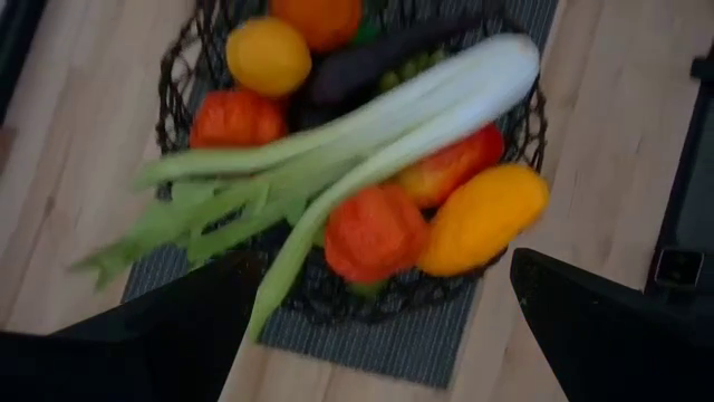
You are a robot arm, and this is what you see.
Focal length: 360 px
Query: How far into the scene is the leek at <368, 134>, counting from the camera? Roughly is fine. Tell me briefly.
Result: Depth: 26 centimetres.
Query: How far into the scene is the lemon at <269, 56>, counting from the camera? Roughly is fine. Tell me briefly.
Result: Depth: 26 centimetres.
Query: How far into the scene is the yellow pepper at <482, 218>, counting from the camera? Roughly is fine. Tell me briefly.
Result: Depth: 26 centimetres.
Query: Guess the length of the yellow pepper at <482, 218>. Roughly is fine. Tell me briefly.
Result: Estimated 11 centimetres.
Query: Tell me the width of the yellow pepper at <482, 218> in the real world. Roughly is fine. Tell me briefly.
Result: It measures about 6 centimetres.
